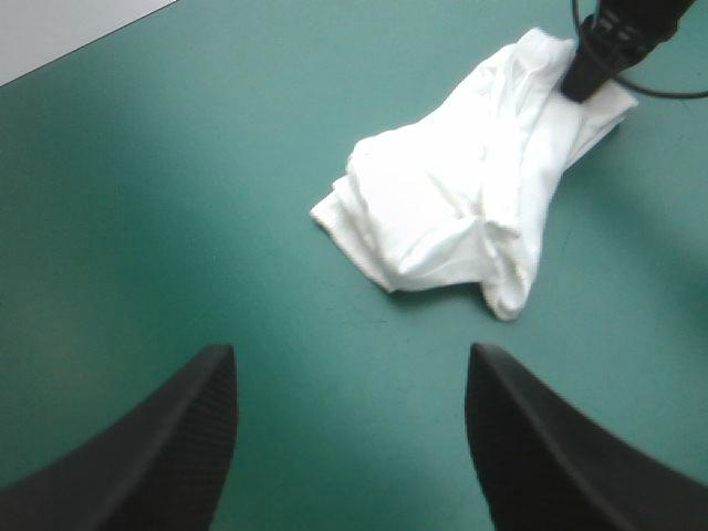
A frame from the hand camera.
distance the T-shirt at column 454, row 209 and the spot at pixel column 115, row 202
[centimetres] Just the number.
31.1

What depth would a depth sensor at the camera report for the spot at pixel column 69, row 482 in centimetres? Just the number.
6.8

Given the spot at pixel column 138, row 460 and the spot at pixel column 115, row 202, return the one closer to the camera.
spot at pixel column 138, row 460

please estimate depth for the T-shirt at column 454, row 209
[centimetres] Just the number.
45.3

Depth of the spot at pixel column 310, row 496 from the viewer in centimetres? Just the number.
39.8

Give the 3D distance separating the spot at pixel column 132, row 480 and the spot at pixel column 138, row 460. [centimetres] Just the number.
0.5

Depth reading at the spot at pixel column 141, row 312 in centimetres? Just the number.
46.7

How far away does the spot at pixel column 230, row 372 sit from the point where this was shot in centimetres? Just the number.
11.4

